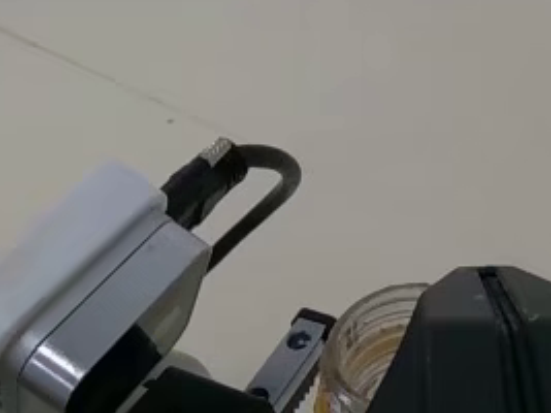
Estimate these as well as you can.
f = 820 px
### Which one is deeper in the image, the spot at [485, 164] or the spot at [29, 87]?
the spot at [29, 87]

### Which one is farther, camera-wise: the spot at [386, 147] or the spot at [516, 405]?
the spot at [386, 147]

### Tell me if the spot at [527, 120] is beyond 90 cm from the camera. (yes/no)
no

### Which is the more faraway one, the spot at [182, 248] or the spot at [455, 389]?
the spot at [182, 248]

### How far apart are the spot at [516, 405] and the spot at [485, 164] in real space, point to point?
38.7 cm

